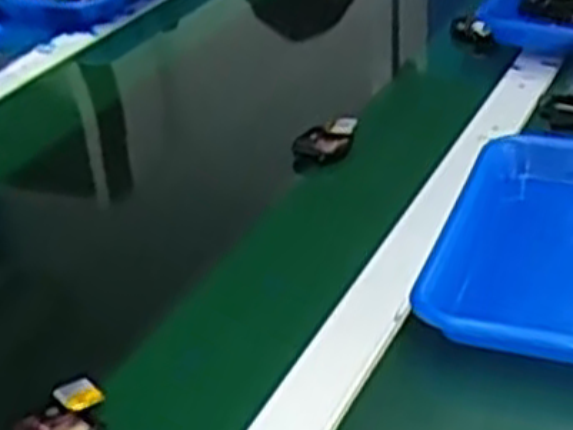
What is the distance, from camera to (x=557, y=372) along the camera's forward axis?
58.0cm

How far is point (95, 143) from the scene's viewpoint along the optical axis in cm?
237.2

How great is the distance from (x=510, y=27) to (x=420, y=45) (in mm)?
968

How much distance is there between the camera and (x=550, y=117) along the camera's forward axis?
85.5 centimetres

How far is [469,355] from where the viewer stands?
1.951ft

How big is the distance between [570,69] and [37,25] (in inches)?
21.22

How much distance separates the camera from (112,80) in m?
2.34

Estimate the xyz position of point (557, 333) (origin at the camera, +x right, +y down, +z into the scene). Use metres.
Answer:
(0.141, 0.062, 0.556)

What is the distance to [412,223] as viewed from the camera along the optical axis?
70.5 centimetres

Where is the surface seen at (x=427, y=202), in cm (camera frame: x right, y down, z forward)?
(9.7, -0.9, 73.6)

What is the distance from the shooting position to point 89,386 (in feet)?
1.86

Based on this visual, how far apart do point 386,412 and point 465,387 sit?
54 mm

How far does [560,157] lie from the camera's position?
29.76 inches

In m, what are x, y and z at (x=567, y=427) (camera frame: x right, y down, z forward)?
(0.147, 0.111, 0.555)

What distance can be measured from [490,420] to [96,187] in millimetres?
1905

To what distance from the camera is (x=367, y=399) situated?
22.24 inches
